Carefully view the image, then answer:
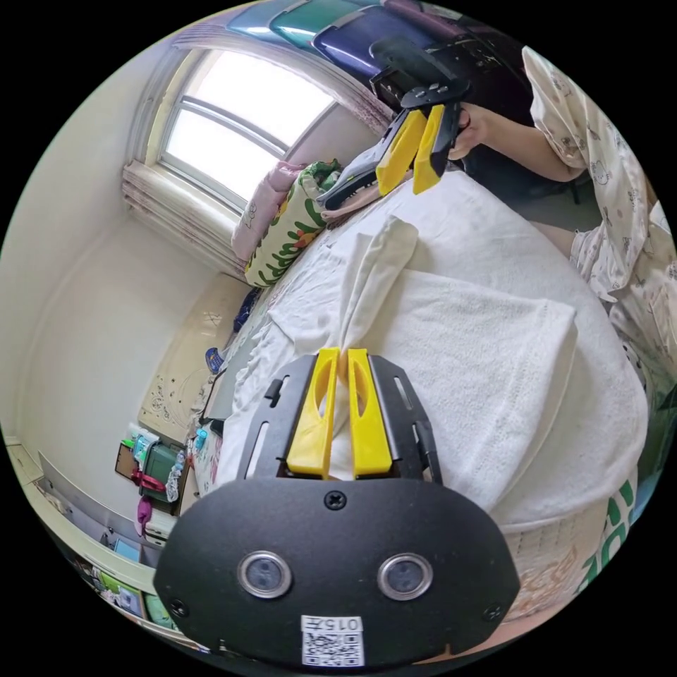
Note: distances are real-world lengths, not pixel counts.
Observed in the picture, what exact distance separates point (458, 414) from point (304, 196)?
1.327 m

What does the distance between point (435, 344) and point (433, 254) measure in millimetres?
130

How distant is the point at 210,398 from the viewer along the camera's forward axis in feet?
5.358

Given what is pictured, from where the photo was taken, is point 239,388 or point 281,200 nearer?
point 239,388

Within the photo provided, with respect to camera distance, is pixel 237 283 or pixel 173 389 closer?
pixel 173 389

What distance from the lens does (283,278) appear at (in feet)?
4.549

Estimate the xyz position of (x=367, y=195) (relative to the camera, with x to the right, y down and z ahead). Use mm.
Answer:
(101, -558, 615)

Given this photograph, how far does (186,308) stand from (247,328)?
4.848 ft

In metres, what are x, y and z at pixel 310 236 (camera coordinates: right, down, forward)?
(-0.208, -0.739, 1.232)

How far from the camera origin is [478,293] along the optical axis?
0.147 metres

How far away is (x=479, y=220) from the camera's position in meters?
0.175

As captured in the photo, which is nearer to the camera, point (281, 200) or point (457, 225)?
point (457, 225)

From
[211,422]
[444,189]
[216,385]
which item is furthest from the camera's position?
[216,385]

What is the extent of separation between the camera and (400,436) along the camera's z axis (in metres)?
0.070

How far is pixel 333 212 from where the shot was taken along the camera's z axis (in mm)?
754

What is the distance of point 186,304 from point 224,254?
2.894 ft

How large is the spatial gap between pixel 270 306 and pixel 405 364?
1005mm

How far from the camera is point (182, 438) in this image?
5.607 feet

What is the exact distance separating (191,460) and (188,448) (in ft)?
0.624

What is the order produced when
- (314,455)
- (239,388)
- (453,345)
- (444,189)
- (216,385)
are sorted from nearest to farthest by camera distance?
(314,455)
(453,345)
(444,189)
(239,388)
(216,385)

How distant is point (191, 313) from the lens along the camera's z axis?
225.6 cm

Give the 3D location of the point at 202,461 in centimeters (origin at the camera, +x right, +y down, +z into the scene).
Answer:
(-80.5, 68.0, 86.4)

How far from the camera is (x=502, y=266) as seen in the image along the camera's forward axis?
137 millimetres
